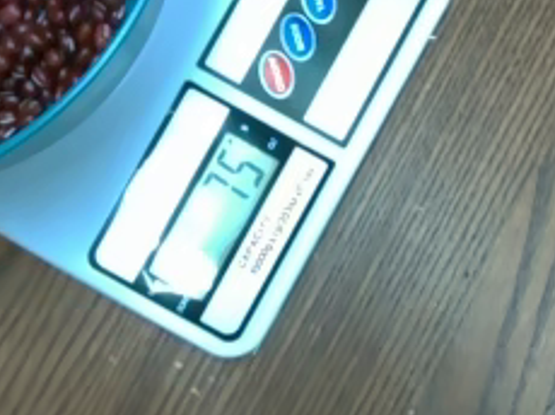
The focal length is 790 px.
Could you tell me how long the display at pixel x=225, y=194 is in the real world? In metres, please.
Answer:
about 0.055 metres
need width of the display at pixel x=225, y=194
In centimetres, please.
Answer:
about 2.0 centimetres
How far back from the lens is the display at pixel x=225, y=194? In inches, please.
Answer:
about 10.1 inches
